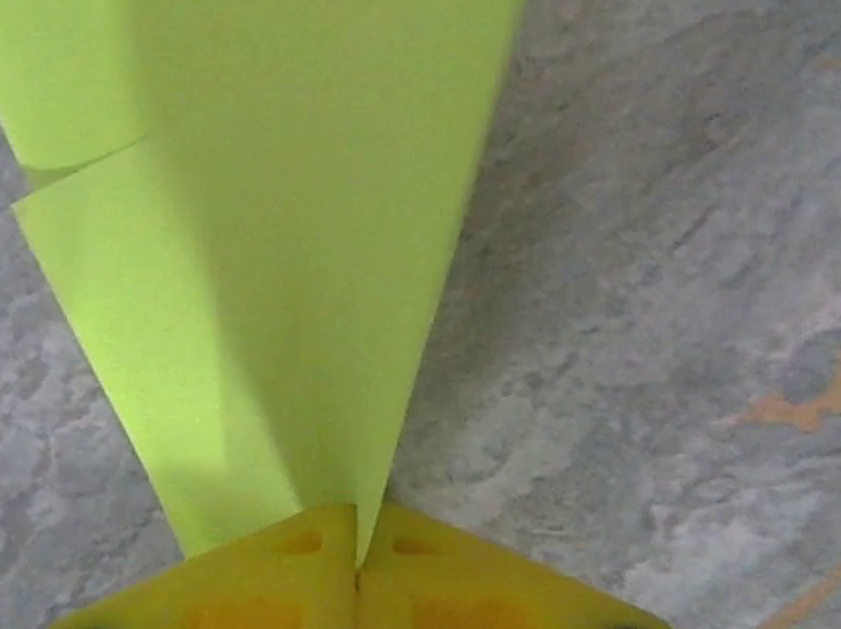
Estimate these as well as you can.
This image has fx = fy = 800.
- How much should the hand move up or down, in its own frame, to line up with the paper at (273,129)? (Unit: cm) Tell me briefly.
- It's 4.6 centimeters up.
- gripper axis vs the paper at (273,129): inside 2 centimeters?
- Nope.
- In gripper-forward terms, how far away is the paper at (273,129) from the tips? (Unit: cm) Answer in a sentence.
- Only counting the approach direction, the paper at (273,129) is forward of the fingertip plane by 1.6 centimeters.
